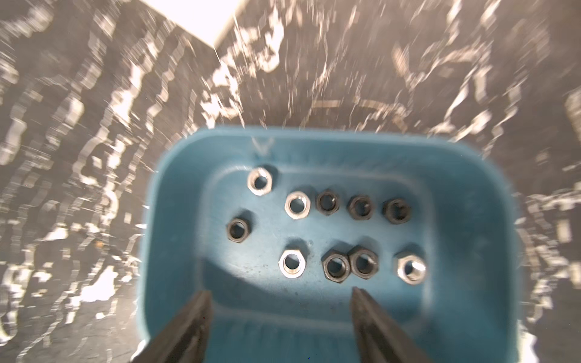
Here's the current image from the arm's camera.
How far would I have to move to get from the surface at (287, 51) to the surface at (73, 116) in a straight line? 9.8 inches.
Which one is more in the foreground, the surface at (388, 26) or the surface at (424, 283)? The surface at (424, 283).
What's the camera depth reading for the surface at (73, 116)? 9.0 inches.
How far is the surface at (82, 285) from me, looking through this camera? 8.3 inches.
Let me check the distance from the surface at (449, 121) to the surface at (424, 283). 5.8 inches.
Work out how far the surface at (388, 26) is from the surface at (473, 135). 5.2 inches.
